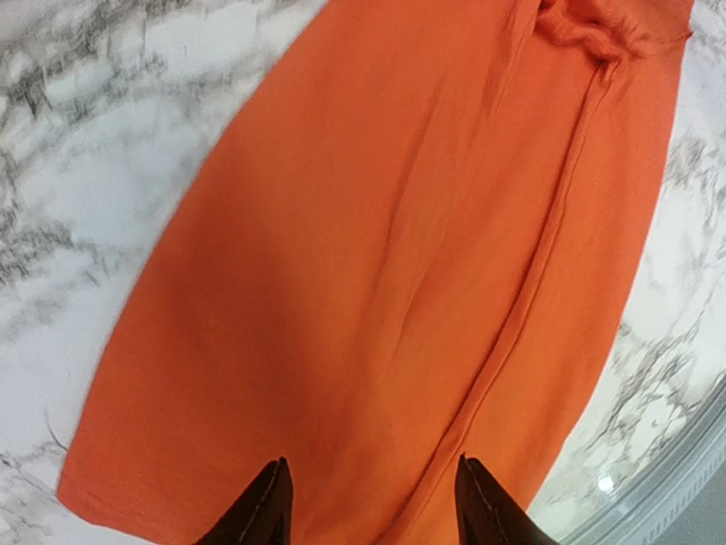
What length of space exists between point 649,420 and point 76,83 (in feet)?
1.355

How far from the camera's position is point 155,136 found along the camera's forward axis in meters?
0.143

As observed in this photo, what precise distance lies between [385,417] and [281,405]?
0.155 ft

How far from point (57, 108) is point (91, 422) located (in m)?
0.151

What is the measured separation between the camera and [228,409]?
0.501ft

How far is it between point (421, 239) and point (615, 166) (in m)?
0.138

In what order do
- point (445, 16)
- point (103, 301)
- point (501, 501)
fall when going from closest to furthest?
1. point (501, 501)
2. point (103, 301)
3. point (445, 16)

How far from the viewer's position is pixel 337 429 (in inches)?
6.45

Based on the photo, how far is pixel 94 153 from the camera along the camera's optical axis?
137mm

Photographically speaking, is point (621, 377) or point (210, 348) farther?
point (621, 377)

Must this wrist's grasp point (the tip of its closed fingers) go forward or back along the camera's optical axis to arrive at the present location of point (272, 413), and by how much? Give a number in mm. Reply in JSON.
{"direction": "forward", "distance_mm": 64}

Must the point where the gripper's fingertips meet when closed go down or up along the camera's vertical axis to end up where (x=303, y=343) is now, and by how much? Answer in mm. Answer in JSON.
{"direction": "up", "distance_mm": 26}

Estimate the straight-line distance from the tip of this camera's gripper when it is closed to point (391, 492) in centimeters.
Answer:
9.4

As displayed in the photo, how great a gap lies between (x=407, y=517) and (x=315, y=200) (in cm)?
16.2

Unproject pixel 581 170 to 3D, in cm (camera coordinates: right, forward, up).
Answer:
(11.7, 18.5, 6.1)

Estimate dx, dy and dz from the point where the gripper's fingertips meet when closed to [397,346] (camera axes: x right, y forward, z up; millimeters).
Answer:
(11, 75, 24)

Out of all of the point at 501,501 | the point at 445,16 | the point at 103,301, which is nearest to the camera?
the point at 501,501

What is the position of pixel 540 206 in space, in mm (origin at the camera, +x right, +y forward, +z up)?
(87, 181, 38)

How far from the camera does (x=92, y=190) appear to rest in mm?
137

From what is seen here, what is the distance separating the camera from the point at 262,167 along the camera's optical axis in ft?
0.492

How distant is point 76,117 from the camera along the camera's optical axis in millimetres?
133

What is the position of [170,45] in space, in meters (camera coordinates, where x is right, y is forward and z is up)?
(-0.095, 0.142, 0.111)

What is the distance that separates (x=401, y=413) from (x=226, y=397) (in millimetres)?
79

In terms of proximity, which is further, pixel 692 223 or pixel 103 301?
pixel 692 223

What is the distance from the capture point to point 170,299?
0.147m

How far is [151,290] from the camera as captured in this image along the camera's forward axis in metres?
0.145

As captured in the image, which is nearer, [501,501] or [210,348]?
[501,501]
